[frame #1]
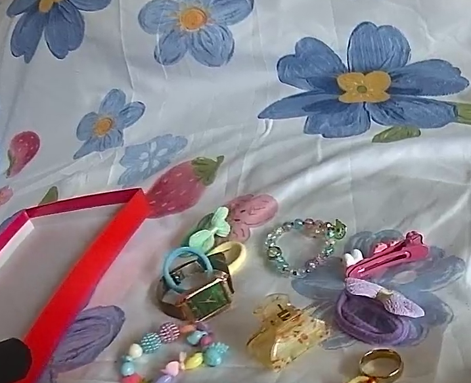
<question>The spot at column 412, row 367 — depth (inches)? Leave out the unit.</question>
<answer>6.7</answer>
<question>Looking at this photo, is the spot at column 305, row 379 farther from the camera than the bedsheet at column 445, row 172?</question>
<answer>No</answer>
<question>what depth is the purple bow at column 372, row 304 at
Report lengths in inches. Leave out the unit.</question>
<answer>8.4</answer>
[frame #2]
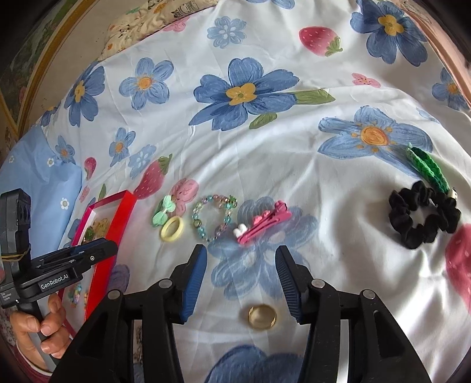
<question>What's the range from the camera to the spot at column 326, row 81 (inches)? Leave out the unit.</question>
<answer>12.0</answer>
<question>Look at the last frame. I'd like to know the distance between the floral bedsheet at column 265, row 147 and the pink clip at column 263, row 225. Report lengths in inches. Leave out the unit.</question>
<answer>5.0</answer>
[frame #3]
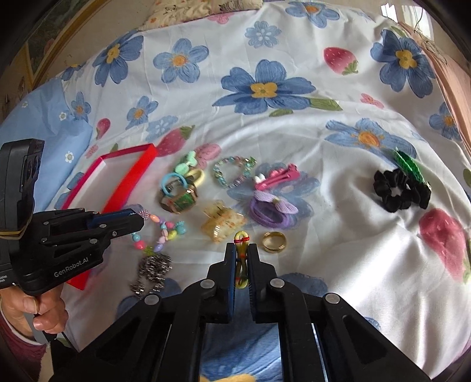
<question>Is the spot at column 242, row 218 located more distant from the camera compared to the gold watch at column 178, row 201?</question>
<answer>No</answer>
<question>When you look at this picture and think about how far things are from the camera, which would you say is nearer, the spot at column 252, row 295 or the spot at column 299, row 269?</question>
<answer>spot at column 252, row 295</answer>
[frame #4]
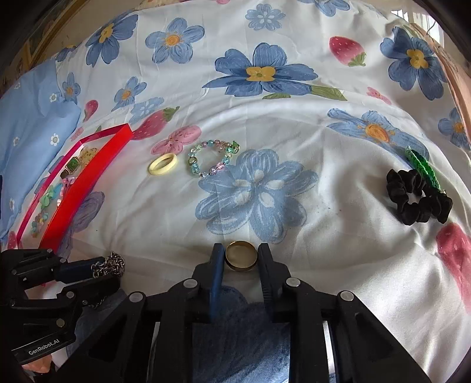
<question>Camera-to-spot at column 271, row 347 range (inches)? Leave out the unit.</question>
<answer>2.8</answer>
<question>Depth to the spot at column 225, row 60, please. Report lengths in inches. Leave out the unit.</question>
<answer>15.4</answer>
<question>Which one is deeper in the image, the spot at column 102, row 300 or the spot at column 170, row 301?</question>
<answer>spot at column 102, row 300</answer>
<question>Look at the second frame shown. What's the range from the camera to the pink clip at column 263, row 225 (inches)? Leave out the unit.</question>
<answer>6.8</answer>
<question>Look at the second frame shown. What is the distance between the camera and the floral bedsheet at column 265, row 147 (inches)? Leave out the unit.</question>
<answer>9.8</answer>
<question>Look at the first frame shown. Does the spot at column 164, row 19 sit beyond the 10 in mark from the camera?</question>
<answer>Yes</answer>
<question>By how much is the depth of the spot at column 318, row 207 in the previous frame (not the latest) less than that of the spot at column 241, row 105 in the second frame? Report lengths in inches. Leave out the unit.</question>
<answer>7.4</answer>
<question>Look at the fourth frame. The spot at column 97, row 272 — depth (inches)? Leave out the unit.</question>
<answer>4.4</answer>
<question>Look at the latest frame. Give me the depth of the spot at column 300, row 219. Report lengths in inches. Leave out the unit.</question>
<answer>5.2</answer>
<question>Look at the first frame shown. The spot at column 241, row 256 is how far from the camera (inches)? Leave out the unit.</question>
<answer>12.1</answer>
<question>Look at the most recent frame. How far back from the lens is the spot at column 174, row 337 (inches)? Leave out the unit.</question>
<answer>1.8</answer>
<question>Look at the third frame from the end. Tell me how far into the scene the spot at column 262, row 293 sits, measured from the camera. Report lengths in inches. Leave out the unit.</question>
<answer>5.4</answer>
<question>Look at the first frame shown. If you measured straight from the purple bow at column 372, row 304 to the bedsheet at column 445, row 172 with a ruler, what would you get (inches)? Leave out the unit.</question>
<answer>7.0</answer>
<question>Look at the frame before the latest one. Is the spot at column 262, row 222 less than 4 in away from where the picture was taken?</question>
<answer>No</answer>
